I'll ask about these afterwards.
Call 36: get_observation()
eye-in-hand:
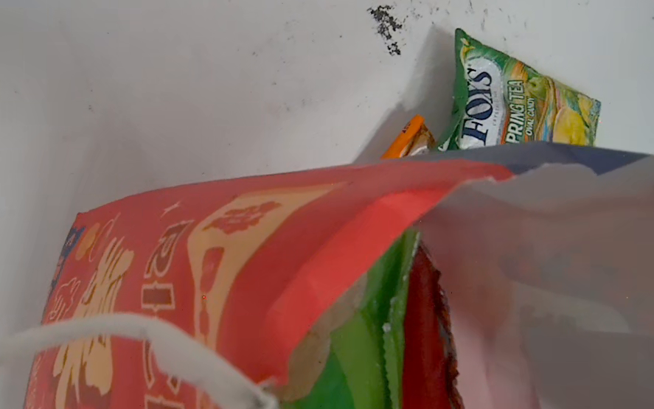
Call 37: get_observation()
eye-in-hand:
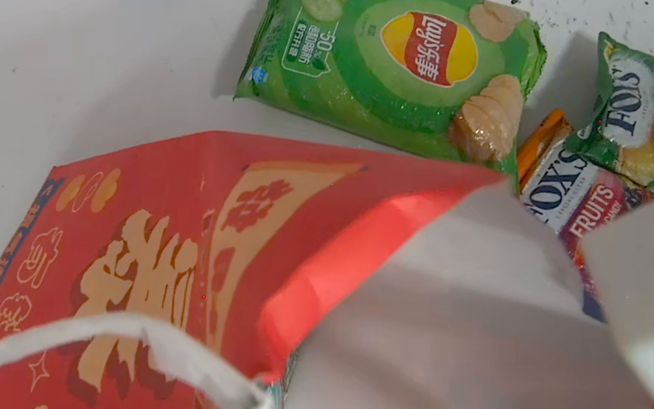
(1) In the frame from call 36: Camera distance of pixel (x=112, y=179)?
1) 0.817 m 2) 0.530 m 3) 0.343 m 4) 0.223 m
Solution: 3
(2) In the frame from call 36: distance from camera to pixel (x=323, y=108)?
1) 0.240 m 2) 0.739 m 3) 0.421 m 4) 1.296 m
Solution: 3
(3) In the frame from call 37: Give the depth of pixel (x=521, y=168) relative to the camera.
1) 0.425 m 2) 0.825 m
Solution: 1
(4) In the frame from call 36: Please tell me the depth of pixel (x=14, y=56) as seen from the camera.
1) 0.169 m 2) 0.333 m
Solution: 2
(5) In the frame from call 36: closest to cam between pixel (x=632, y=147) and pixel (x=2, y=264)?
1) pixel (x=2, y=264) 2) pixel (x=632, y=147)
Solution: 1
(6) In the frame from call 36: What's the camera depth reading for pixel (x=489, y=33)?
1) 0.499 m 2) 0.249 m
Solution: 1
